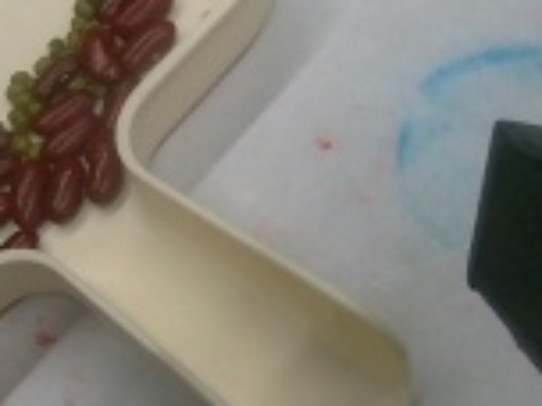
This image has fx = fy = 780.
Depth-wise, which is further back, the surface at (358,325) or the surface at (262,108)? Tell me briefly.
The surface at (262,108) is farther.
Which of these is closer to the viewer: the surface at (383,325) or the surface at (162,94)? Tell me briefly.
The surface at (383,325) is in front.
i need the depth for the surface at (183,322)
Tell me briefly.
The depth is 148 millimetres.
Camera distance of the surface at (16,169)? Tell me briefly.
It's 168 millimetres away.
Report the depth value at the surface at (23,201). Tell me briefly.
Its depth is about 162 millimetres.
